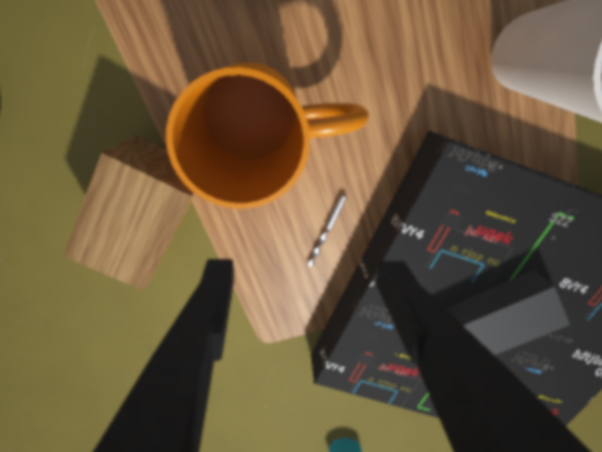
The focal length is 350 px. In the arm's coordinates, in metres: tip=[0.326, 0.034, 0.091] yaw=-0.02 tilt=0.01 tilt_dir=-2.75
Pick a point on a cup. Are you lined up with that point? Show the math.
Cup: pixel (576, 48)
Spot straight below the gripper: (285, 133)
Gap right in the image ~ 0.126 m
Gap up in the image ~ 0.058 m
Image right, in the arm's axes = (cos(yaw), sin(yaw)) = (cos(-0.02), sin(-0.02)) = (1.000, -0.020)
Image up, in the arm's axes = (-sin(yaw), cos(yaw)) = (0.020, 1.000)
Move = gap right * image right + gap up * image up = 0.126 * (1.000, -0.020) + 0.058 * (0.020, 1.000) = (0.127, 0.055) m
New position = tip + move = (0.326, 0.034) + (0.127, 0.055) = (0.453, 0.089) m
Distance to move = sqrt(0.127**2 + 0.055**2) = 0.138 m
Lined up (within 0.02 m)? 0.138 >= 0.02, so no
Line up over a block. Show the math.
Block: pixel (129, 212)
Spot straight below the gripper: (285, 133)
Gap right in the image ~ -0.099 m
Gap up in the image ~ -0.042 m
Image right, in the arm's axes = (cos(yaw), sin(yaw)) = (cos(-0.02), sin(-0.02)) = (1.000, -0.020)
Image up, in the arm's axes = (-sin(yaw), cos(yaw)) = (0.020, 1.000)
Move = gap right * image right + gap up * image up = -0.099 * (1.000, -0.020) + (-0.042) * (0.020, 1.000) = (-0.100, -0.040) m
New position = tip + move = (0.326, 0.034) + (-0.100, -0.040) = (0.226, -0.006) m
Distance to move = sqrt((-0.100)**2 + (-0.040)**2) = 0.108 m
Lined up to begin with (within 0.02 m)? 0.108 >= 0.02, so no
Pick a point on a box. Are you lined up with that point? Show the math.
Box: pixel (486, 245)
Spot straight below the gripper: (285, 133)
Gap right in the image ~ 0.142 m
Gap up in the image ~ -0.071 m
Image right, in the arm's axes = (cos(yaw), sin(yaw)) = (cos(-0.02), sin(-0.02)) = (1.000, -0.020)
Image up, in the arm's axes = (-sin(yaw), cos(yaw)) = (0.020, 1.000)
Move = gap right * image right + gap up * image up = 0.142 * (1.000, -0.020) + (-0.071) * (0.020, 1.000) = (0.141, -0.074) m
New position = tip + move = (0.326, 0.034) + (0.141, -0.074) = (0.467, -0.040) m
Distance to move = sqrt(0.141**2 + (-0.074)**2) = 0.159 m
Lined up (within 0.02 m)? 0.159 >= 0.02, so no
